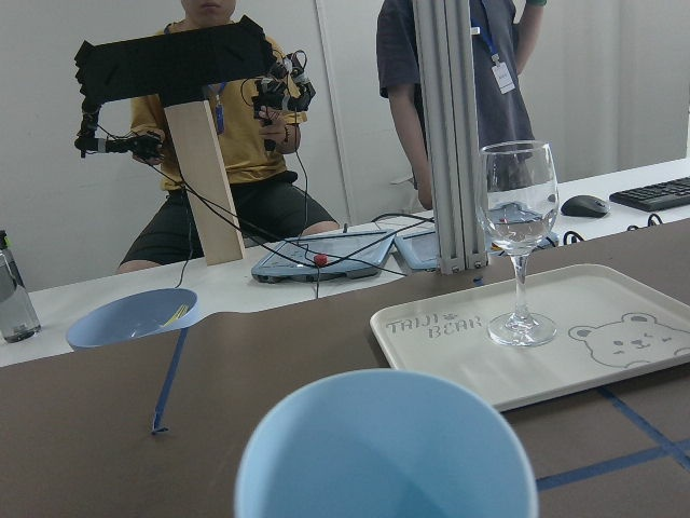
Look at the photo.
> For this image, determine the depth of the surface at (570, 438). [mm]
356 millimetres
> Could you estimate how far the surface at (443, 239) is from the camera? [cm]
66.7 centimetres
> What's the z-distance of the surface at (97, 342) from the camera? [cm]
75.6 centimetres
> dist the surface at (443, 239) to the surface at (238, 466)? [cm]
39.8 centimetres
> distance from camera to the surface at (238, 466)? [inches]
15.4 inches
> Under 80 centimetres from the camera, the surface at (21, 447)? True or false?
true
